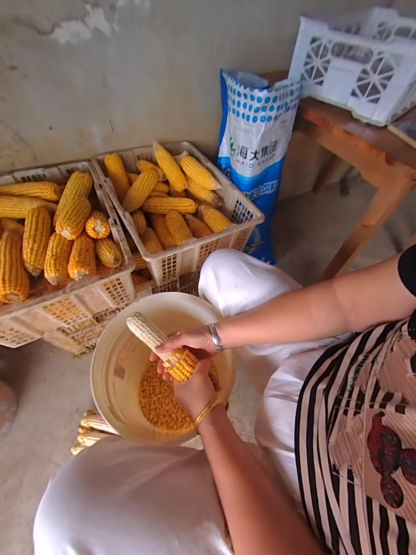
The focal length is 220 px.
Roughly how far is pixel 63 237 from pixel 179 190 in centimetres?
39.8

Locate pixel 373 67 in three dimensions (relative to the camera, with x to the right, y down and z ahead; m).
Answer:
(0.367, -0.465, 0.482)

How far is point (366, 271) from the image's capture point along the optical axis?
30.7cm

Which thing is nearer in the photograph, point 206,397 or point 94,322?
point 206,397

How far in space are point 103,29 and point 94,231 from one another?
0.48 m

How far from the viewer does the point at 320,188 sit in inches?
56.18

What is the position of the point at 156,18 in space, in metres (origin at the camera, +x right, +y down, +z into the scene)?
(-0.140, -0.706, 0.595)

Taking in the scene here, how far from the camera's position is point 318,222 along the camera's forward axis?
1367 mm

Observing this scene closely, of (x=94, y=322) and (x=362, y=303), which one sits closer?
(x=362, y=303)

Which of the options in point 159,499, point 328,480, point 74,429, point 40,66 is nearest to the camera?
point 328,480

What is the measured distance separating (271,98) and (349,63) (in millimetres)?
237

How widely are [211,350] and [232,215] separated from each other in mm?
466

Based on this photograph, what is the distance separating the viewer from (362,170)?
607 millimetres

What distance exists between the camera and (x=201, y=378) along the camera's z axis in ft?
1.17

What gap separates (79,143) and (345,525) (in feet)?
3.06

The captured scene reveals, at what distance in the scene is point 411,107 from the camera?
2.087 feet

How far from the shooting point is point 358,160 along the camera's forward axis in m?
0.58

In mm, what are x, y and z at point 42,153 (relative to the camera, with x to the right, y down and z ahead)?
(-481, -359, 633)

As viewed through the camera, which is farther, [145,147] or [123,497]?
[145,147]

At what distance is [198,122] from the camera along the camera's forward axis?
84.9 cm

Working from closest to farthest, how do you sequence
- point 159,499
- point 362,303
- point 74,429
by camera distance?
point 159,499, point 362,303, point 74,429

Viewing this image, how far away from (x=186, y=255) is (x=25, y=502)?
30.21 inches

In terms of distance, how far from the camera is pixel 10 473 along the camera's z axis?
1.934ft
